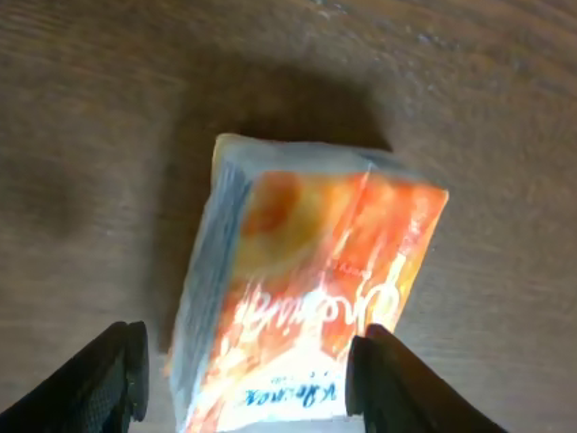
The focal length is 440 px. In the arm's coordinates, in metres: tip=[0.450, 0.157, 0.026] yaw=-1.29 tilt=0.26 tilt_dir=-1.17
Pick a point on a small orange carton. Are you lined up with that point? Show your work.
Small orange carton: at (321, 283)
Where the gripper would land: (239, 345)
Error right in the picture ~ 0.019 m
Error up in the picture ~ 0.011 m
Picture right, in the arm's axes = (cos(yaw), sin(yaw)) = (cos(-1.29), sin(-1.29)) = (0.277, -0.961)
Picture up, in the arm's axes = (-sin(yaw), cos(yaw)) = (0.961, 0.277)
Move = error right * picture right + error up * picture up = 0.019 * (0.277, -0.961) + 0.011 * (0.961, 0.277) = (0.016, -0.015) m
Target = tip + move = (0.450, 0.157) + (0.016, -0.015) = (0.466, 0.142) m
Length of the move = sqrt(0.016**2 + (-0.015)**2) = 0.022 m
Lined up (within 0.02 m)? 0.022 >= 0.02, so no
